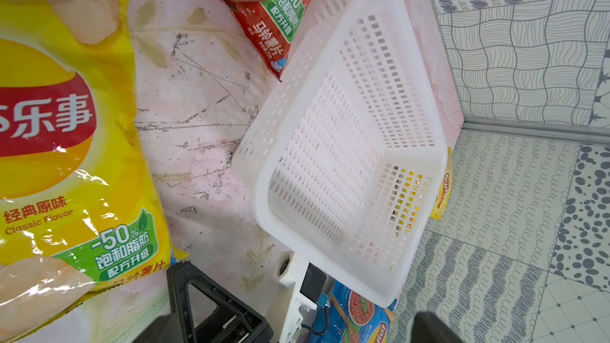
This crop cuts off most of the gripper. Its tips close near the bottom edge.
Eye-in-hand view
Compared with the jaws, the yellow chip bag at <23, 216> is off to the left.
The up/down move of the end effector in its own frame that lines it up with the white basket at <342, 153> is 10.1 centimetres down.
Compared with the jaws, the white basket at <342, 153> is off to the right.
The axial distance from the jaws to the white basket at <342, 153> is 35.2 centimetres.
